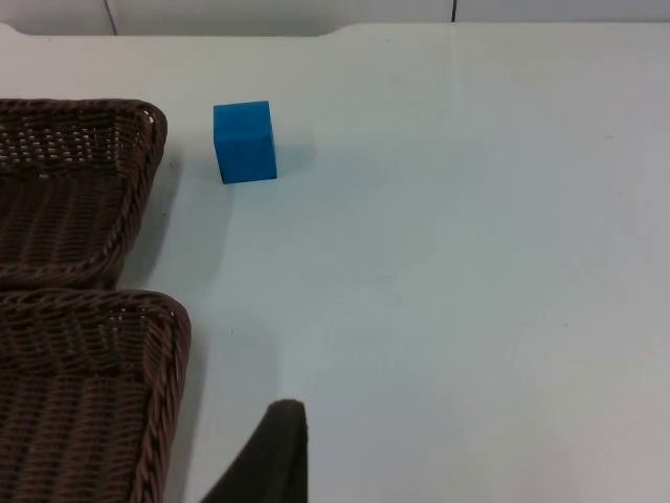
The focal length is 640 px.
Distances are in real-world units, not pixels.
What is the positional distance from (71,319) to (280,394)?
0.469 feet

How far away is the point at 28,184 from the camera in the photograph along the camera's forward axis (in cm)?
56.0

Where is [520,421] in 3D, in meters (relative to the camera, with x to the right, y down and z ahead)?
(0.120, 0.098, 0.413)

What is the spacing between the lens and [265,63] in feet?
2.280

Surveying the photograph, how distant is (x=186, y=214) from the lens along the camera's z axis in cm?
54.9

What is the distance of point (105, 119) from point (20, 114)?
7.1cm

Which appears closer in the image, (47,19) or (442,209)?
(442,209)

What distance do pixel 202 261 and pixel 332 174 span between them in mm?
145

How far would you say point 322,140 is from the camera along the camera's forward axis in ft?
1.991

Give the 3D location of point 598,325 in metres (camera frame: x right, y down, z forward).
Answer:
(0.189, 0.040, 0.459)

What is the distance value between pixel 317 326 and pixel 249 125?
7.56 inches

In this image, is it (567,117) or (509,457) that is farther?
(567,117)

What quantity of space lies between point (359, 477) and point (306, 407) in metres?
0.059

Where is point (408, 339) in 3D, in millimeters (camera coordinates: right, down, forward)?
(54, 50, 457)

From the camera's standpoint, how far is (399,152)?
591 millimetres

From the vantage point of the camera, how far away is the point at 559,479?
1.272ft

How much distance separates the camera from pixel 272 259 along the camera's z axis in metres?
0.512

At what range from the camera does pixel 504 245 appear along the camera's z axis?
1.677ft

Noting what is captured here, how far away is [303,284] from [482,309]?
0.136 m

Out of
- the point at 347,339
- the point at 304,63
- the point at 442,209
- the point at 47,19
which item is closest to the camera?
the point at 347,339

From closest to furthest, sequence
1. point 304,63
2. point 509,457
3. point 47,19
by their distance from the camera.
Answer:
point 509,457 → point 304,63 → point 47,19

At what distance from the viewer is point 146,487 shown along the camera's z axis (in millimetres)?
327

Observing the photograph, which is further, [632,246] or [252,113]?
[252,113]
